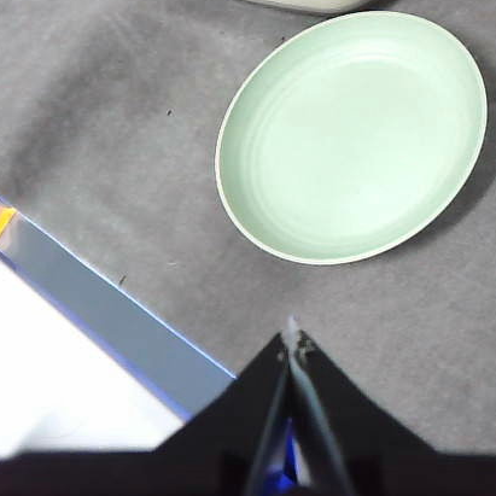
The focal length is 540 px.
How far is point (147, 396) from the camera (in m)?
0.401
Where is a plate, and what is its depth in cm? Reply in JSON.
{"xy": [355, 134], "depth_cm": 39.9}
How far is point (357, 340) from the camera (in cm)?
35.0
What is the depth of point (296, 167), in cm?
41.2
